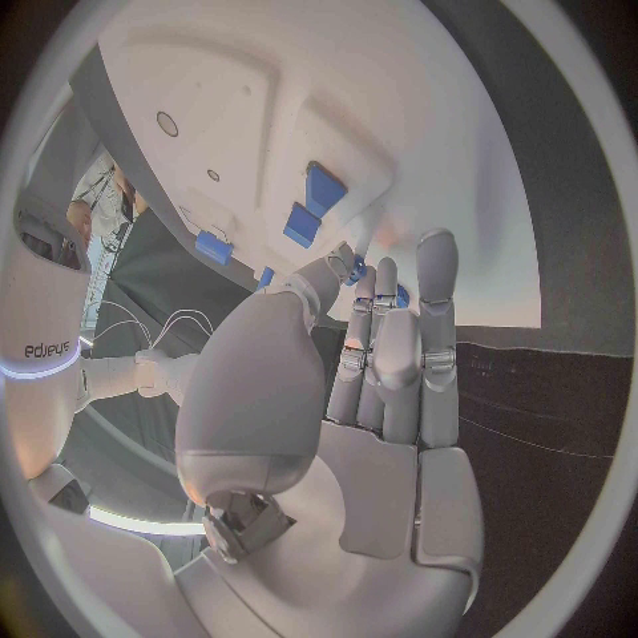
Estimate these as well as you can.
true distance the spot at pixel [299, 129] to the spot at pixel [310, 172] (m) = 0.02
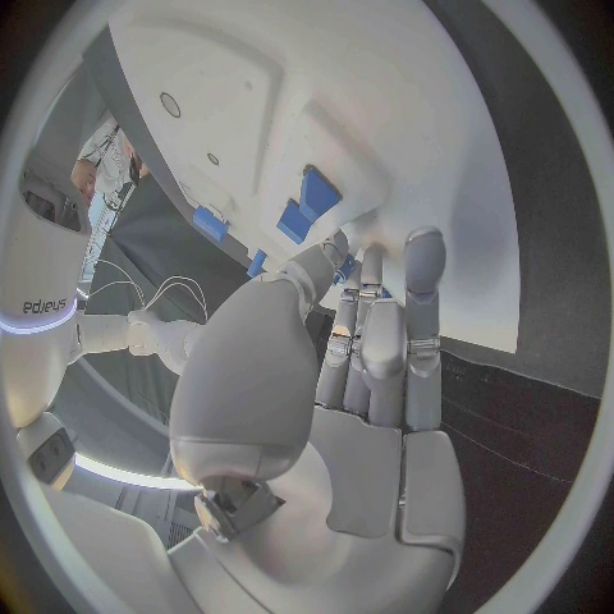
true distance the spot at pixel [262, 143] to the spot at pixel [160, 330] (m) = 0.49
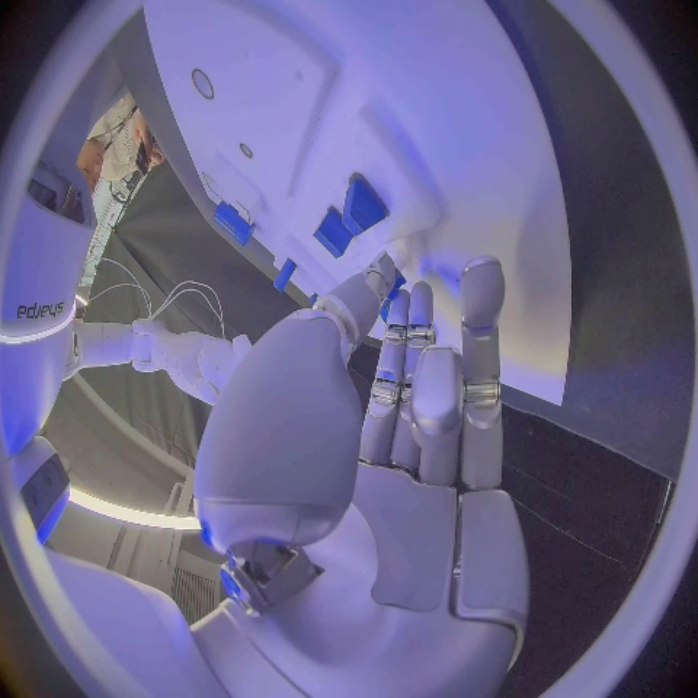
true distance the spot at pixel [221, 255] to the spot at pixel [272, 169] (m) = 1.07
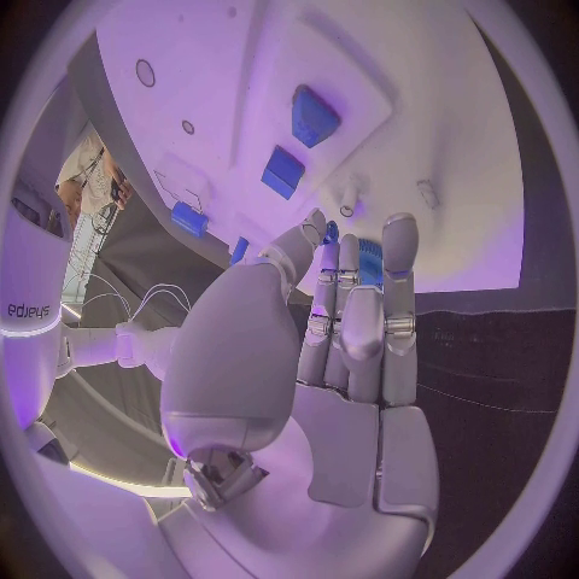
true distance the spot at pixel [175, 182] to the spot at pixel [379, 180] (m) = 0.20
